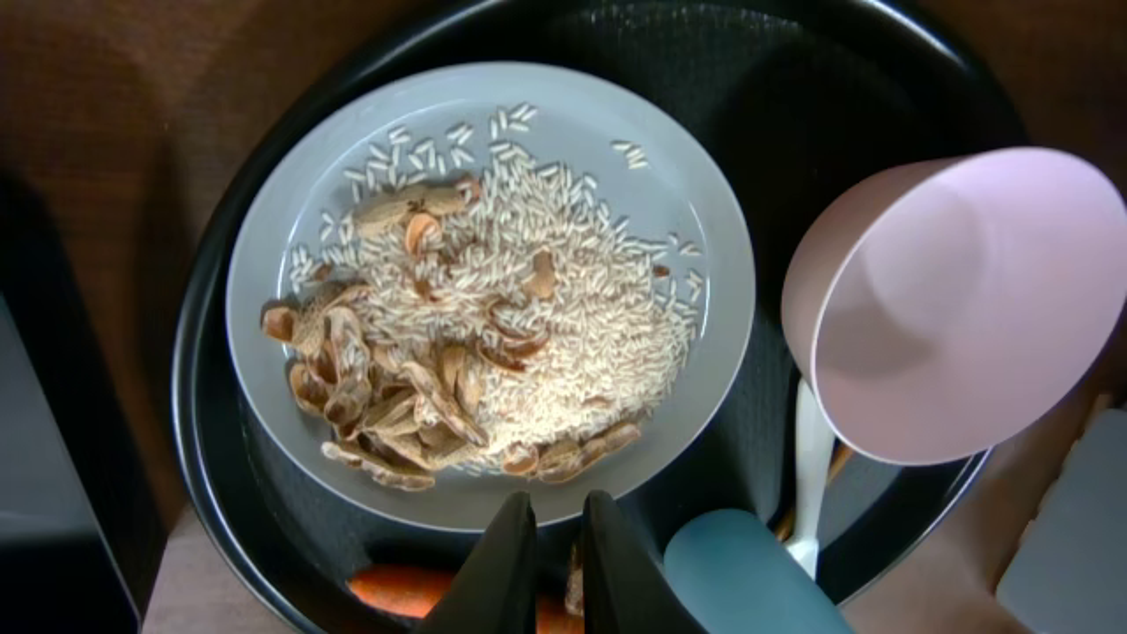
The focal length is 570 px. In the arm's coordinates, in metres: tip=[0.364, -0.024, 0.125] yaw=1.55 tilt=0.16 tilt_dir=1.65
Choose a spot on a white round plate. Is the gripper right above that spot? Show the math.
White round plate: pixel (675, 199)
Where the gripper would land: (508, 272)
Error right in the picture ≈ 0.062 m
Error up in the picture ≈ 0.021 m
Picture right, in the arm's axes = (cos(yaw), sin(yaw)) = (cos(1.55), sin(1.55)) = (0.021, 1.000)
Picture up, in the arm's axes = (-sin(yaw), cos(yaw)) = (-1.000, 0.021)
Move = error right × picture right + error up × picture up = 0.062 × (0.021, 1.000) + 0.021 × (-1.000, 0.021) = (-0.020, 0.062) m
New position = tip + move = (0.364, -0.024) + (-0.020, 0.062) = (0.344, 0.038) m
Distance to move = √((-0.020)² + 0.062²) = 0.065 m
Lined up (within 0.02 m)? 0.065 ≥ 0.02, so no
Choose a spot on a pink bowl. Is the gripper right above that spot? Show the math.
Pink bowl: pixel (957, 287)
Where the gripper would land: (508, 272)
Error right in the picture ≈ 0.192 m
Error up in the picture ≈ -0.019 m
Picture right, in the arm's axes = (cos(yaw), sin(yaw)) = (cos(1.55), sin(1.55)) = (0.021, 1.000)
Picture up, in the arm's axes = (-sin(yaw), cos(yaw)) = (-1.000, 0.021)
Move = error right × picture right + error up × picture up = 0.192 × (0.021, 1.000) + (-0.019) × (-1.000, 0.021) = (0.023, 0.192) m
New position = tip + move = (0.364, -0.024) + (0.023, 0.192) = (0.387, 0.168) m
Distance to move = √(0.023² + 0.192²) = 0.193 m
Lined up (within 0.02 m)? 0.193 ≥ 0.02, so no
